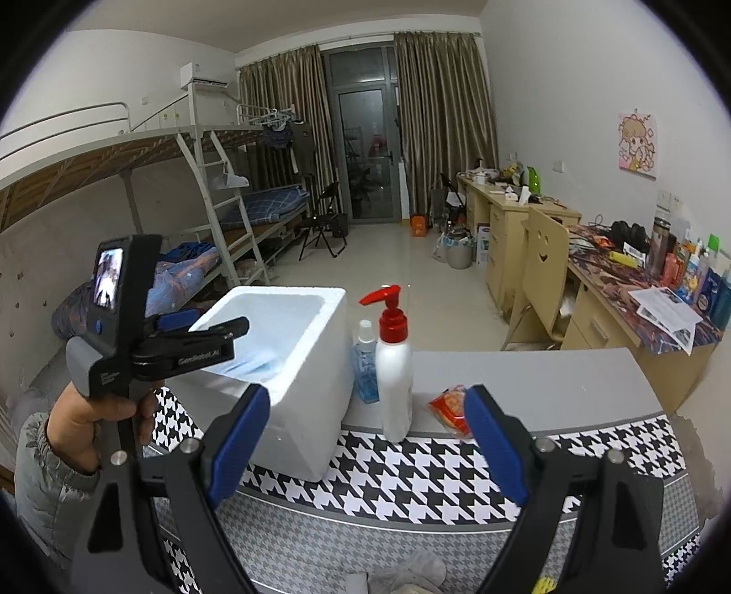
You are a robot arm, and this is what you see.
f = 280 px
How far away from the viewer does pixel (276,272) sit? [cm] 273.7 centimetres.
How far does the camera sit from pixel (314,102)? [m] 2.831 metres.
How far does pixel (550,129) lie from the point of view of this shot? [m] 1.425 metres.
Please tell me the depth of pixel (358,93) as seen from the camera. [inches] 113.1 inches.
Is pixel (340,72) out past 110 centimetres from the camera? Yes.
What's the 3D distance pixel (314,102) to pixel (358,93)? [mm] 596 millimetres.
